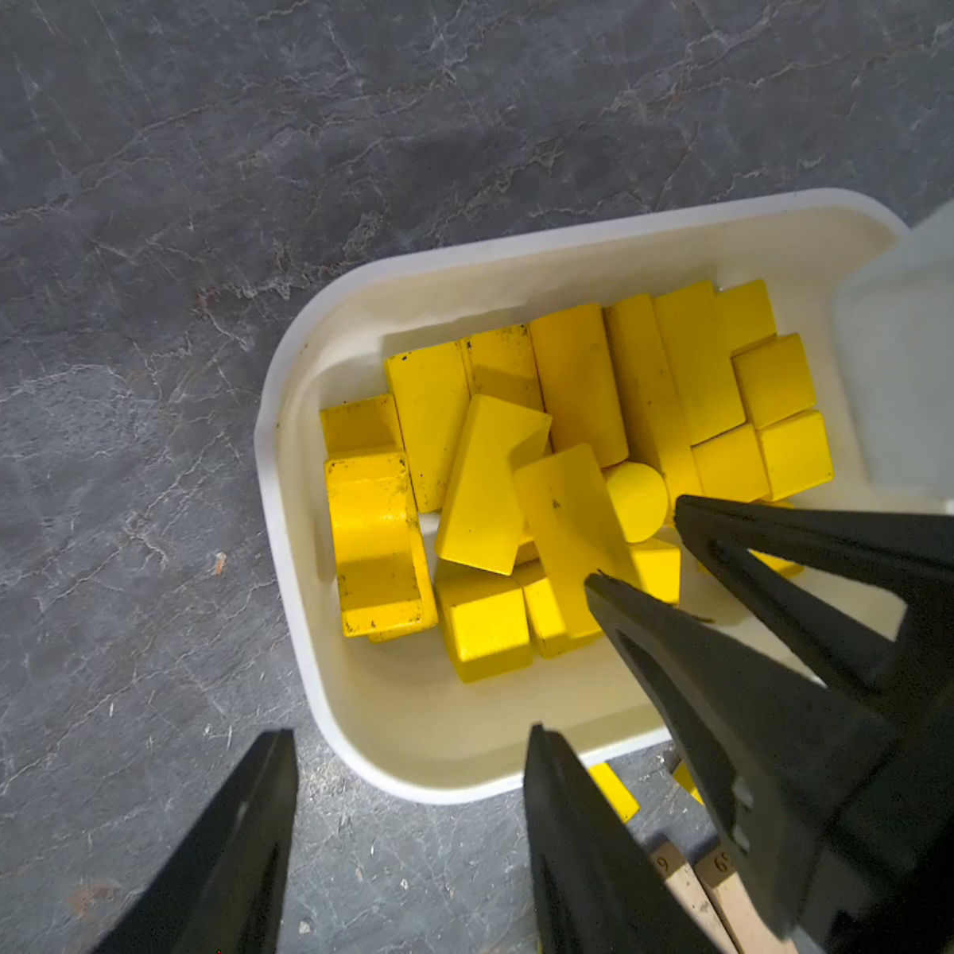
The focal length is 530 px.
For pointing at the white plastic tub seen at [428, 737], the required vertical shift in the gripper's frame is down.
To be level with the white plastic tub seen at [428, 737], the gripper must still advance 6.6 cm.
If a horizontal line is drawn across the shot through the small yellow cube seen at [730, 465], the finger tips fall below it.
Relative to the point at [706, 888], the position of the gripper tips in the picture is higher.
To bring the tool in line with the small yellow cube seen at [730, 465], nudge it right.
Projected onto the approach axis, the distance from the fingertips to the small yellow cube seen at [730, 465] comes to 13.2 cm.
